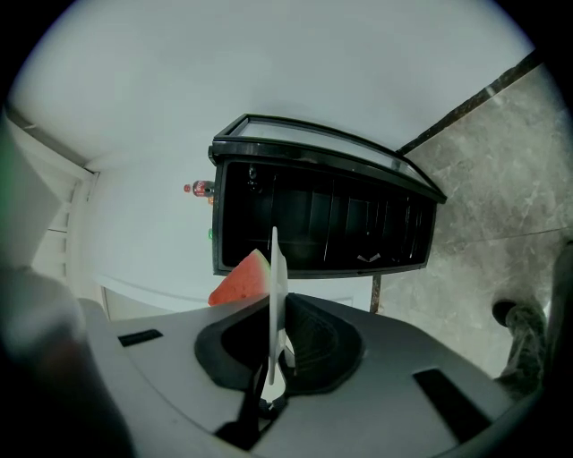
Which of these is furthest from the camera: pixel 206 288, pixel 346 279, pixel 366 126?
pixel 346 279

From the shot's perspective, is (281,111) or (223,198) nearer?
(223,198)

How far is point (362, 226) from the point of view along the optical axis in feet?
2.59

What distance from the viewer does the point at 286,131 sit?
1.766 feet

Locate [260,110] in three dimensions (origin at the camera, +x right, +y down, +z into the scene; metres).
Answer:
(-0.124, -0.563, 0.521)

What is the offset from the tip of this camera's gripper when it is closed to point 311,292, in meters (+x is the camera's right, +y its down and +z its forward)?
(0.167, 0.357, 0.699)

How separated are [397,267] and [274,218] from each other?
0.65 meters

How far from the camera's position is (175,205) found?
2.186ft

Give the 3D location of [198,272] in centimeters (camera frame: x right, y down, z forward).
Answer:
(-52.1, 26.5, 70.1)

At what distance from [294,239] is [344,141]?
0.59 metres

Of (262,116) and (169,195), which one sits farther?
(169,195)

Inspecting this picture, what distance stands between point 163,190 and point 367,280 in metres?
1.51

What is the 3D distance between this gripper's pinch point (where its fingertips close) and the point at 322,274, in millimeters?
389

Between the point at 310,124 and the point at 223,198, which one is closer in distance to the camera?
the point at 223,198

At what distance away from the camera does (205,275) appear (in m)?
0.71

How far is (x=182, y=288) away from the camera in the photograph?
0.68m

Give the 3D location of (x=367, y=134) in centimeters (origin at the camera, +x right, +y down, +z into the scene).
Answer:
(47.2, -54.1, 62.0)

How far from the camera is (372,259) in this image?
52.9cm

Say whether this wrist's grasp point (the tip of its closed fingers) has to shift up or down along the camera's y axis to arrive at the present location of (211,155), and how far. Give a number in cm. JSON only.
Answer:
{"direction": "up", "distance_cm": 25.7}

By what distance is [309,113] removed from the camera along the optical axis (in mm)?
535

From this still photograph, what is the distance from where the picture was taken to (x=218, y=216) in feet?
1.26

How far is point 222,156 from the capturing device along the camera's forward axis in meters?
0.35

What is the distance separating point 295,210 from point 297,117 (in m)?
0.48

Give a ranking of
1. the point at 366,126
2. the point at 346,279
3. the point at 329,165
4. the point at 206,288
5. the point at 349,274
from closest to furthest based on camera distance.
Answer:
the point at 329,165 < the point at 349,274 < the point at 366,126 < the point at 206,288 < the point at 346,279

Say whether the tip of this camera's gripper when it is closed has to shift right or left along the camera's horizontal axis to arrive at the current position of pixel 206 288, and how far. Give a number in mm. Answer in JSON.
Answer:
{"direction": "left", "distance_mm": 472}

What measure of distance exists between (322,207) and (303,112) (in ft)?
1.65

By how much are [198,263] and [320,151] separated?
2.704 feet
